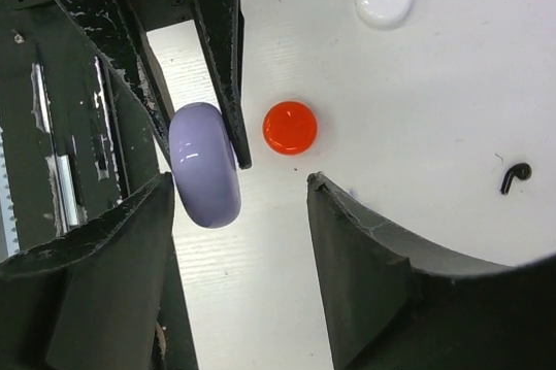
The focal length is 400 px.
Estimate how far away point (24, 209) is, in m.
0.397
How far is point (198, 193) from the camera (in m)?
0.147
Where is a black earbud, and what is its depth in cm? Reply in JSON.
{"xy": [521, 171], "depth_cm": 34.3}
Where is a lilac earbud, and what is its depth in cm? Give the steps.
Pixel: (200, 147)
Endpoints: (193, 103), (213, 227)
Span in the image = sqrt((213 - 193)^2 + (227 - 103)^2) = 126 px
Physical span ≈ 4.8 cm
Depth = focal length * physical span / span in the image = 400 * 4.8 / 126 = 15.2 cm
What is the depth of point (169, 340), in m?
0.383
